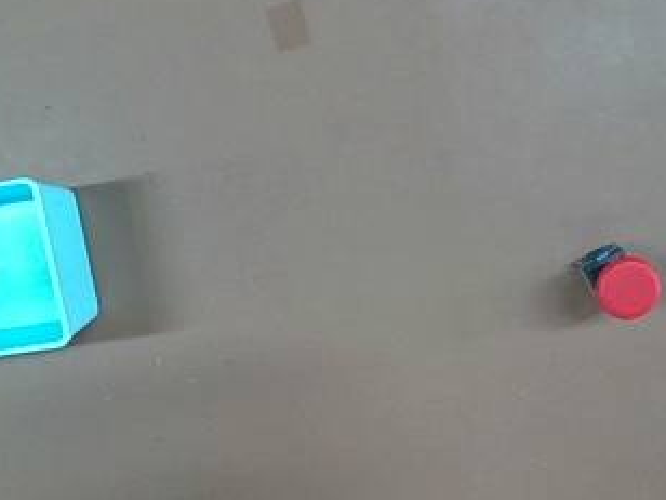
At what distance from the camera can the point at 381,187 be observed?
22.87 inches

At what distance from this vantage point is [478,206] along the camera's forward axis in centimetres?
57.4

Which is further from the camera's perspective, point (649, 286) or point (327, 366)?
point (327, 366)

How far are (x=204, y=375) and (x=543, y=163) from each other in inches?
11.11

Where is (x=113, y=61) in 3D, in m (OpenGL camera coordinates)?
(-0.149, 0.128, -0.594)

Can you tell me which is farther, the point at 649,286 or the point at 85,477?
the point at 85,477

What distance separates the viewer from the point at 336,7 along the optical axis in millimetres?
573

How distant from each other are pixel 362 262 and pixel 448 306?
0.222 feet

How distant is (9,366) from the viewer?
0.62 meters

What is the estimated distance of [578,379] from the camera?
0.58m

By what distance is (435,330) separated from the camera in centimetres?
58.6

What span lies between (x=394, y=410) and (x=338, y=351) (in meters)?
0.06

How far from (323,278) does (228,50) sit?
0.548 ft

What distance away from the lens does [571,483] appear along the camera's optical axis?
584mm

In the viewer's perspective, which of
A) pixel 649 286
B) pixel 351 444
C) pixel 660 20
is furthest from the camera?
pixel 351 444

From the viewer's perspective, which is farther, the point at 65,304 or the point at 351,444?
the point at 351,444

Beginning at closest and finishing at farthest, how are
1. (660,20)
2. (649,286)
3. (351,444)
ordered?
(649,286) → (660,20) → (351,444)

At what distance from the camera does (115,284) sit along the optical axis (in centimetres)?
60.9

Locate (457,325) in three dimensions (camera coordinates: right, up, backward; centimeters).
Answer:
(8.8, -5.3, -58.3)

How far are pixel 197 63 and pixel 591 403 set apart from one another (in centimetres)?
36.1

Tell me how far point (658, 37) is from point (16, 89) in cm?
43.9

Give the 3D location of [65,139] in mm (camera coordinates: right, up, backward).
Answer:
(-184, 76, -603)

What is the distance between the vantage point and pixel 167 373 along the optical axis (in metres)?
0.61
